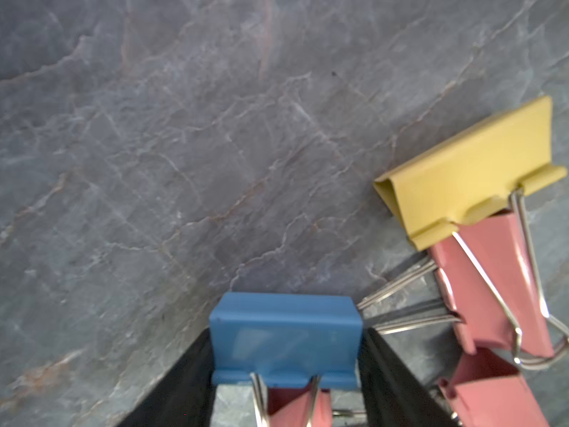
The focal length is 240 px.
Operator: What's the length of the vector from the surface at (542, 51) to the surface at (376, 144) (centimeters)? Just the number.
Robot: 6.5
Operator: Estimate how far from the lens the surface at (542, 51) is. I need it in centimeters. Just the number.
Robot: 8.3
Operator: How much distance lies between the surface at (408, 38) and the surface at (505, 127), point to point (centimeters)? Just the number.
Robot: 4.2
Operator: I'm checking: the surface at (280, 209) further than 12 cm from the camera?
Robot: no
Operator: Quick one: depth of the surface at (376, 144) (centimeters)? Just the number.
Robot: 8.9
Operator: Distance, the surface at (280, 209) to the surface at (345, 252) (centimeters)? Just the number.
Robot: 3.1
